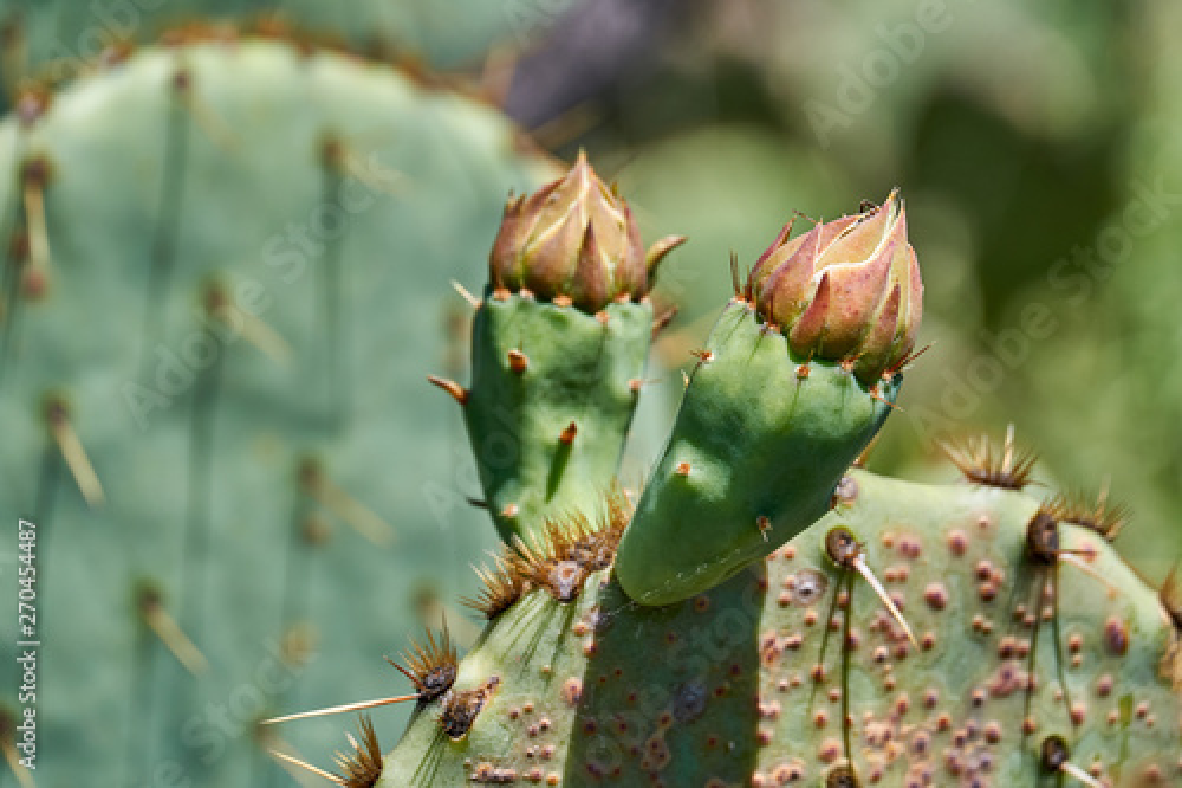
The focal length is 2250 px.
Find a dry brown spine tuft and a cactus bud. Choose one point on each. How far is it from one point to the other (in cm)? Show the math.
Dry brown spine tuft: at (551, 559), depth ≈ 34.8 cm
Cactus bud: at (776, 405), depth ≈ 31.2 cm
Gap across the image ≈ 4.0 cm
Depth gap = 34.8 - 31.2 = 3.6 cm
Distance = √(gap across the image² + depth gap²) = √(4.0² + 3.6²) = 5.4 cm
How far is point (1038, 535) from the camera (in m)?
0.37
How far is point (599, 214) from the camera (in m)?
0.36
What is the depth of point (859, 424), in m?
0.31
